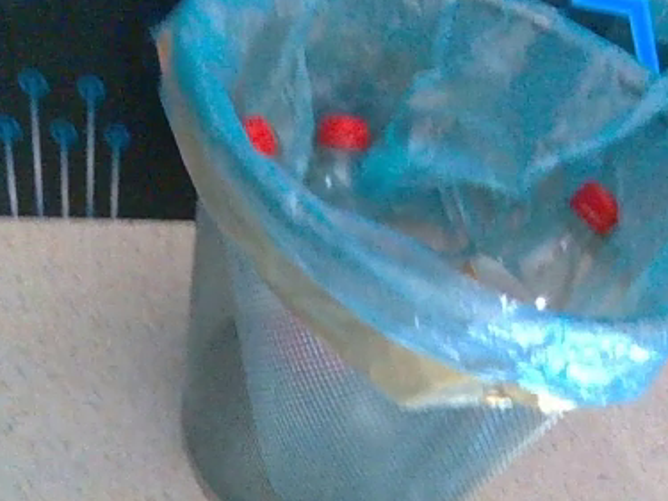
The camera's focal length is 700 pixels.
point-to-point distance the surface at (66, 327)–the surface at (540, 16) (millimeters)	381
the surface at (540, 16) depth from viewpoint (millimeters)	397
Euclidean the surface at (232, 218)–the surface at (207, 106) (millimeters)	42
the surface at (594, 225) → the surface at (554, 111) length (millimeters)	71
the surface at (594, 225) camera depth (millimeters)	376
depth reading for the surface at (123, 359) (millimeters)	505
the surface at (207, 106) distance to camera (millimeters)	258
